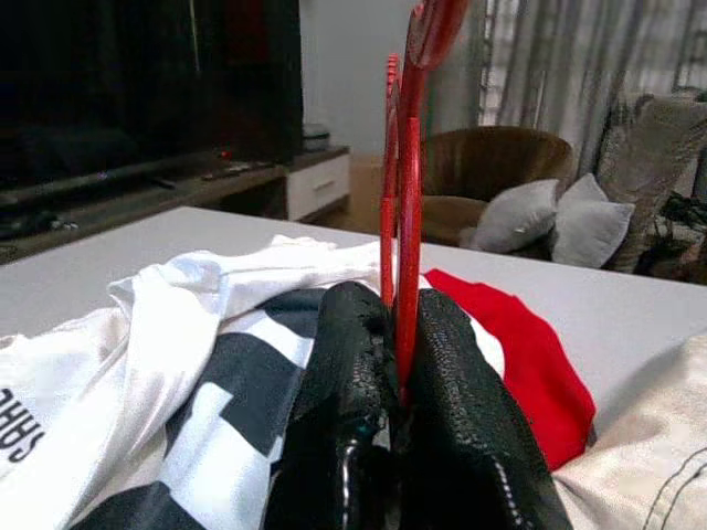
Q: Straight-line distance, point (254, 271) to point (616, 400)?
A) 16.7 cm
B) 9.6 cm
C) 28.9 cm
D) 5.6 cm
A: C) 28.9 cm
Q: What depth does the camera see point (494, 389) at?
A) 11.8 cm
B) 6.4 cm
A: B) 6.4 cm
Q: Let me know the depth of point (678, 494).
A) 11.0 cm
B) 20.4 cm
A: B) 20.4 cm
Q: depth from camera for point (232, 395)
A) 2.6 cm
B) 9.2 cm
C) 4.9 cm
D) 17.4 cm
A: D) 17.4 cm
